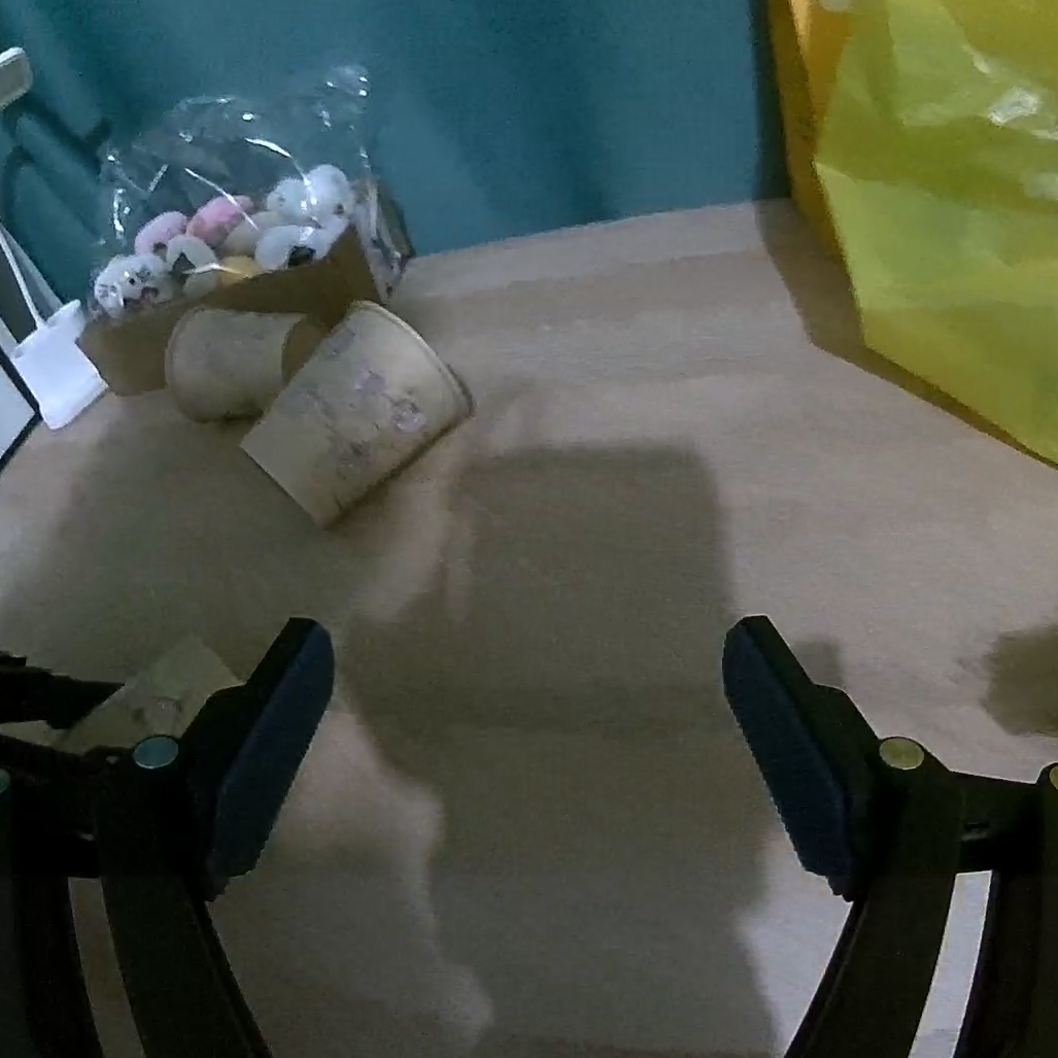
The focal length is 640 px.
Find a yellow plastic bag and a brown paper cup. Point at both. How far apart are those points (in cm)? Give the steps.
Yellow plastic bag: at (1014, 139), depth ≈ 15.0 cm
Brown paper cup: at (373, 396), depth ≈ 24.8 cm
Difference across the image ≈ 24.5 cm
Depth difference = 24.8 − 15.0 = 9.8 cm
Distance = √(difference across the image² + depth difference²) = √(24.5² + 9.8²) = 26.4 cm
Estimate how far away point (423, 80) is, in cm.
37.5
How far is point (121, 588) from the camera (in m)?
0.281
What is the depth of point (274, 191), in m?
0.385
